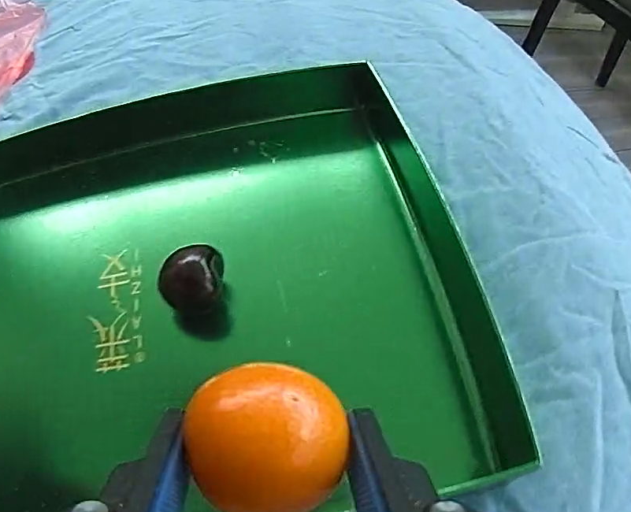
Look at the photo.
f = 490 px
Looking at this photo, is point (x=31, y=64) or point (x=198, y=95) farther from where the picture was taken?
point (x=31, y=64)
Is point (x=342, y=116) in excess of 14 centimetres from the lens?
yes
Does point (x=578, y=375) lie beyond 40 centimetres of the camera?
no
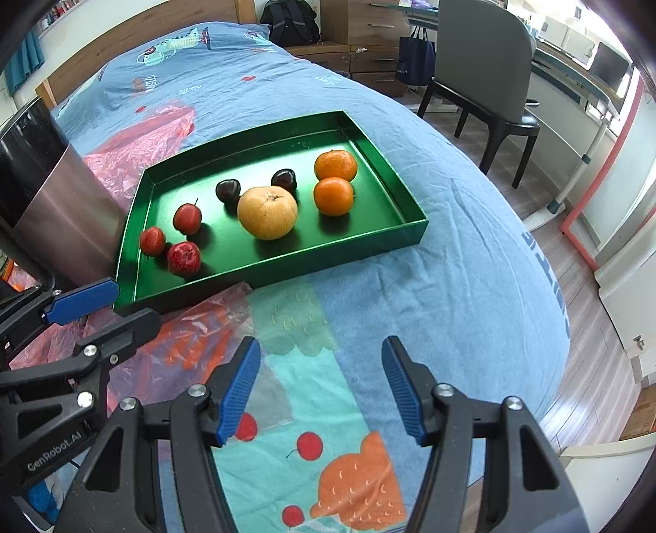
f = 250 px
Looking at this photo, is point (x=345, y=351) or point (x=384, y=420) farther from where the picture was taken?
point (x=345, y=351)
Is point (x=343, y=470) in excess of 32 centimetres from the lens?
no
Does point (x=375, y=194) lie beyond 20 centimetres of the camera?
yes
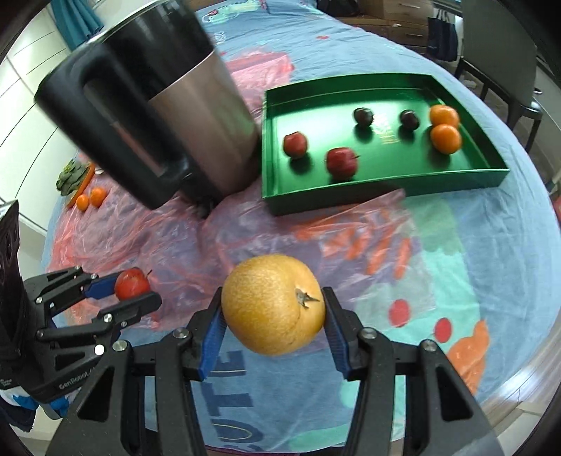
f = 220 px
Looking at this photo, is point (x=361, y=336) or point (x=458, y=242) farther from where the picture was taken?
point (x=458, y=242)
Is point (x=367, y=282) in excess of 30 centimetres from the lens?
no
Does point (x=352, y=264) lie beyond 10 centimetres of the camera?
yes
